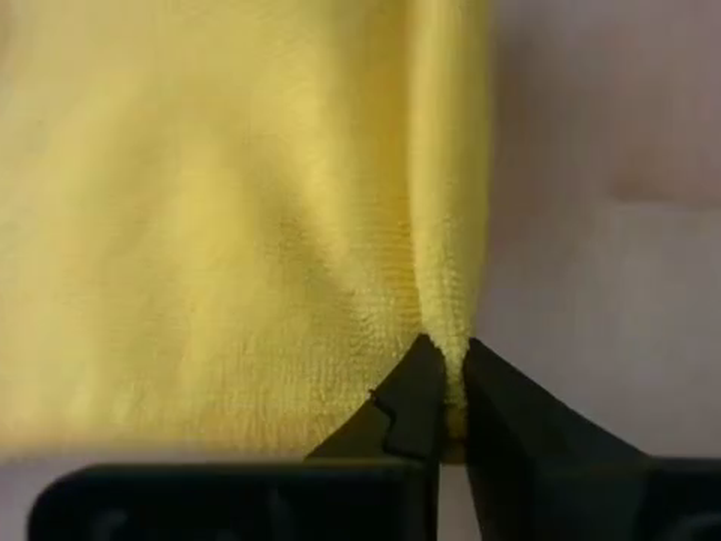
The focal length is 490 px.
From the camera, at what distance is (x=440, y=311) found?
4.01 inches

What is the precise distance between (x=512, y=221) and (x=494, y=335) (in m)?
0.025

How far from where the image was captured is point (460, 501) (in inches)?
3.58

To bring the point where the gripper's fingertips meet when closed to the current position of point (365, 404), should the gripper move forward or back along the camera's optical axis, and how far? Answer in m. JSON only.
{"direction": "back", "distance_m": 0.035}

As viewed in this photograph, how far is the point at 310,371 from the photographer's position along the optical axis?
116mm

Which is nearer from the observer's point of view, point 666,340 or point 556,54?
point 666,340

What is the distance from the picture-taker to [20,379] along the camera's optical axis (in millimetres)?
137

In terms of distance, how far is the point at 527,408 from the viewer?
69mm

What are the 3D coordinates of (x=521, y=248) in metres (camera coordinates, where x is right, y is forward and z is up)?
(0.035, 0.102, 0.005)

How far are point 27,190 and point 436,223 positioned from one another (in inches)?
4.77

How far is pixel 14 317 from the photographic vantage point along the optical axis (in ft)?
0.466

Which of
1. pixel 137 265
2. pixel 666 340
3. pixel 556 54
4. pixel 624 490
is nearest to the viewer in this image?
pixel 624 490

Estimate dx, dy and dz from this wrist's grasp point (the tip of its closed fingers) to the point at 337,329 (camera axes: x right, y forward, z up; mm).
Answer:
(-25, 8, 6)

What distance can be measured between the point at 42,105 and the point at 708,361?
0.612 feet

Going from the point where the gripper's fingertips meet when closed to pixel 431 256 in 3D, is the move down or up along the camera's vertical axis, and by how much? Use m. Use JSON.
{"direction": "up", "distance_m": 0.023}

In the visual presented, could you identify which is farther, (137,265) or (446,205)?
(137,265)

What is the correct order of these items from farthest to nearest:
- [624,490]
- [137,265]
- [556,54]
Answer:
1. [137,265]
2. [556,54]
3. [624,490]

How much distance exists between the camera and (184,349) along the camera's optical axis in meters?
0.127

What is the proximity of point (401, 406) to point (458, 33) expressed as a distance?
90 mm

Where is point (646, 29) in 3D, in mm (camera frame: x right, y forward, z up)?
(68, 110, 57)

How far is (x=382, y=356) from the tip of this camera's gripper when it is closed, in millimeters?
15

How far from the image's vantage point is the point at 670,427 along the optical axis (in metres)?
0.087

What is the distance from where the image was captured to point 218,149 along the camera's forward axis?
137 millimetres

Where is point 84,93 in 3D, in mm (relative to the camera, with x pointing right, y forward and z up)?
(-81, 150, 52)

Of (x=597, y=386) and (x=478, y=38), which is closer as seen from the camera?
(x=597, y=386)

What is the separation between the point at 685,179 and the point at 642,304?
3.0 cm

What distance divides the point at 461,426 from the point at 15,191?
5.65 inches
